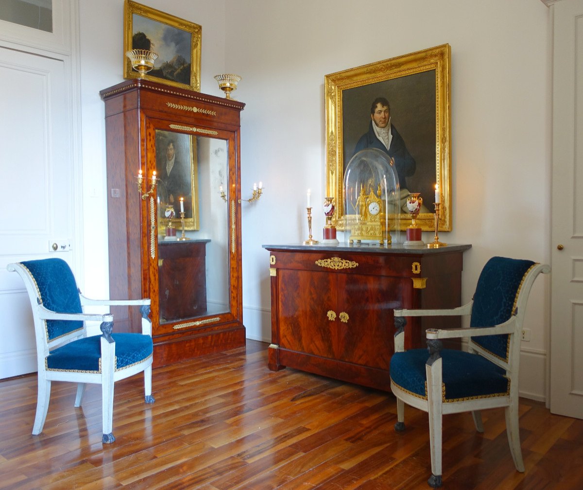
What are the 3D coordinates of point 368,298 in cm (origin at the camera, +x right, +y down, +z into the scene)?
(51, 35, 325)

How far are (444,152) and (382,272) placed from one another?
3.39 feet

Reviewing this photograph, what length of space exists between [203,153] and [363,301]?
6.47 ft

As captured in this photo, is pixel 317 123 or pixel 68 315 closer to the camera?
pixel 68 315

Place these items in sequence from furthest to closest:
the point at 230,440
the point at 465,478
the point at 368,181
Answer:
the point at 368,181 → the point at 230,440 → the point at 465,478

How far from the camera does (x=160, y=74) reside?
15.3 feet

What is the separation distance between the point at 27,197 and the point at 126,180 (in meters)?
0.74

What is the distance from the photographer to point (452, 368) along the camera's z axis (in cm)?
226

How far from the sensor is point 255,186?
496 cm

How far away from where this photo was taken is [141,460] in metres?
2.38

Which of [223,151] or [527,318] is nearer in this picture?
[527,318]

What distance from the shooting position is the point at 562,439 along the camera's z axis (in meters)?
2.58

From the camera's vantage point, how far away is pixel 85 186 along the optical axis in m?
4.08

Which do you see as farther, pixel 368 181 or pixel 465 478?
pixel 368 181

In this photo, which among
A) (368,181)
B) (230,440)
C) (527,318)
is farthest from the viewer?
(368,181)

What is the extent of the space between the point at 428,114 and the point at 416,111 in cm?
10

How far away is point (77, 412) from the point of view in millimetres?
3010

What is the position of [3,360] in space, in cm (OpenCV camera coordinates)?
(-215, 86, 369)

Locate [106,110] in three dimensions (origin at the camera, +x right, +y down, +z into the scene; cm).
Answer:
(-157, -114, 417)

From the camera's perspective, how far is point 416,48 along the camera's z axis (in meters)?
3.70

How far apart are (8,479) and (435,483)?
6.19 feet

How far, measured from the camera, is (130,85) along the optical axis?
3.84m

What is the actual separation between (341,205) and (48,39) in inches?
105
